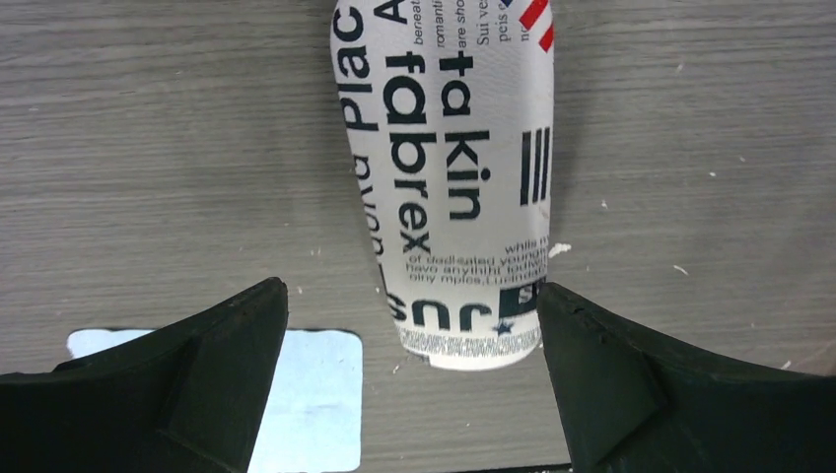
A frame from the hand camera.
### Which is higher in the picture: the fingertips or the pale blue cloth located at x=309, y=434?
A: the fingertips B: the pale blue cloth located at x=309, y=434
A

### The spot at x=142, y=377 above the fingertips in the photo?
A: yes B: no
B

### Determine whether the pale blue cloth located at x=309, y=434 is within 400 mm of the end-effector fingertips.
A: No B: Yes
B

